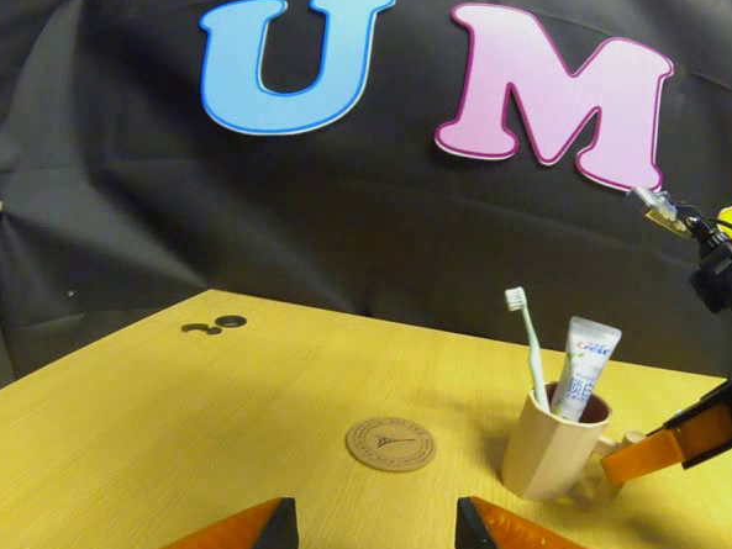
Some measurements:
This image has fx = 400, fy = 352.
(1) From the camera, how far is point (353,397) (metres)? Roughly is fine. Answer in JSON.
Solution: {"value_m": 0.45}
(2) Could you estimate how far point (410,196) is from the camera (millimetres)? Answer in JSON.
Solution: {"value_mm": 599}
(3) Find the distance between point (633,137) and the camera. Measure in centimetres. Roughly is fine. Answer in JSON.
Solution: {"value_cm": 46}
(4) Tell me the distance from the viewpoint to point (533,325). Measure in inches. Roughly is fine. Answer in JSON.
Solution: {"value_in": 25}
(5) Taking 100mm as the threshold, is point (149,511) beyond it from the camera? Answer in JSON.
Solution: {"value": true}
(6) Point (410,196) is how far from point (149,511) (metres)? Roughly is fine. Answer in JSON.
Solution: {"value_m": 0.56}
